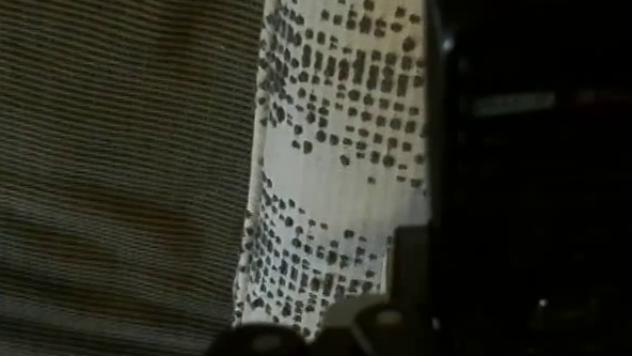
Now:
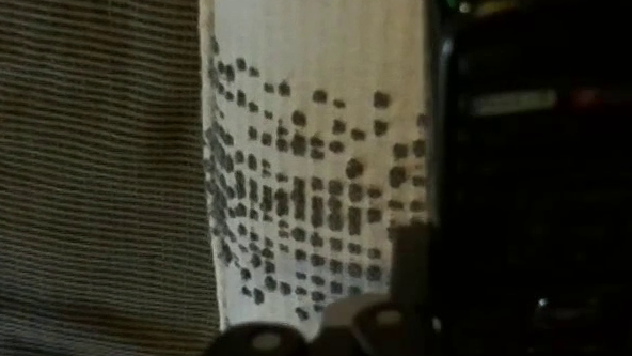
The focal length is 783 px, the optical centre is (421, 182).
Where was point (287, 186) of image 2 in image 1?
[350, 57]
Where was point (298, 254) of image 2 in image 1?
[350, 112]
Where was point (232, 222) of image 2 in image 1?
[291, 87]
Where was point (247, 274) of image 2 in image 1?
[299, 129]
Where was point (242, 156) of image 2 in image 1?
[312, 33]
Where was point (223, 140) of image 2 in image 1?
[293, 21]
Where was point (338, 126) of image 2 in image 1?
[400, 12]
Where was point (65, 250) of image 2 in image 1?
[69, 130]
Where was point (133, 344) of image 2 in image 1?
[123, 221]
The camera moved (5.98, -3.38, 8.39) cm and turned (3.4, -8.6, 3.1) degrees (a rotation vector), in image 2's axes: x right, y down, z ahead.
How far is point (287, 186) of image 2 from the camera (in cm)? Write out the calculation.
Match in image 1: (350, 57)
Lens distortion: small
Corrected for the turn = (350, 57) rotated by (-3.4, 8.6, -3.1) degrees = (463, 105)
Disparity in x = 463 − 287 = 176 px
Pixels from centre = 463 − 421 = 42 px
Depth = (focal length × move right − pixels from centre × move ahead) ÷ disparity = (783 × 5.98 − 42 × 8.39) ÷ 176 = (4682.34 − 352.38) ÷ 176 = 4329.96 ÷ 176 = 24.6 cm
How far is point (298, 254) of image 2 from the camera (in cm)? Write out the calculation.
Match in image 1: (350, 112)
Lens distortion: small
Corrected for the turn = (350, 112) rotated by (-3.4, 8.6, -3.1) degrees = (465, 160)
Disparity in x = 465 − 298 = 167 px
Pixels from centre = 465 − 421 = 44 px
Depth = (focal length × move right − pixels from centre × move ahead) ÷ disparity = (783 × 5.98 − 44 × 8.39) ÷ 167 = (4682.34 − 369.16) ÷ 167 = 4313.18 ÷ 167 = 25.8 cm
